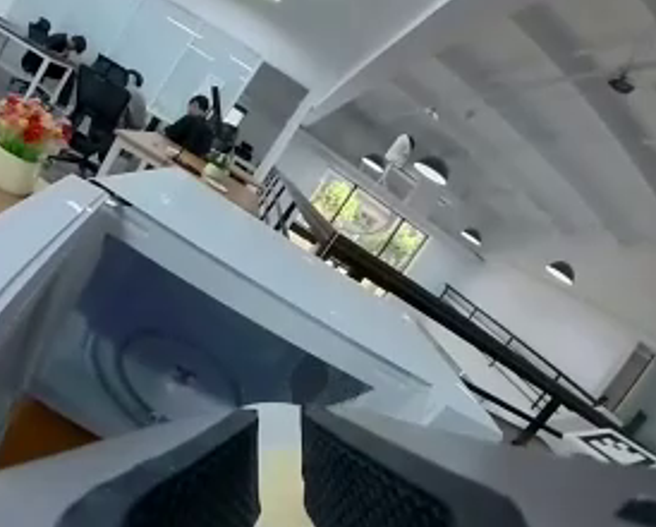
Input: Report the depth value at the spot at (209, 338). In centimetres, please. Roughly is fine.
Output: Somewhere near 51 centimetres.
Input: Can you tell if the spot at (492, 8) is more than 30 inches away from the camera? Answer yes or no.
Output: yes
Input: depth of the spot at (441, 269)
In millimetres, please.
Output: It's about 6426 millimetres away.
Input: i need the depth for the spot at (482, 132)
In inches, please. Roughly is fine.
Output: Looks like 209 inches.
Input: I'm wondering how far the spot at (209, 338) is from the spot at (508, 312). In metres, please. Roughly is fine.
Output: I get 6.46 metres.
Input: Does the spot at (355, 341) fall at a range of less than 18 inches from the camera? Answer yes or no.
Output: yes
